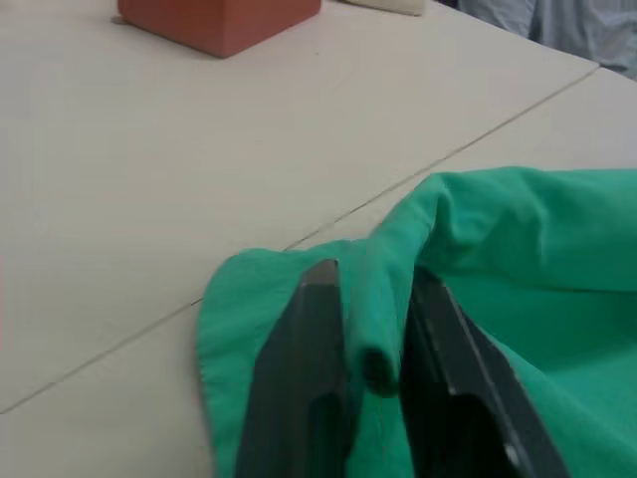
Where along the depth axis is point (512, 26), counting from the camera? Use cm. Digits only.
83
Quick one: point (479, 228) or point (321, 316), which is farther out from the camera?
point (479, 228)
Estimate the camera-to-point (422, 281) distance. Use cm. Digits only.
7
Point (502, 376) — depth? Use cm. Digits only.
6
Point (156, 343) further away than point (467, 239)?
Yep
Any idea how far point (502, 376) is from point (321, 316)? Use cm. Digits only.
3
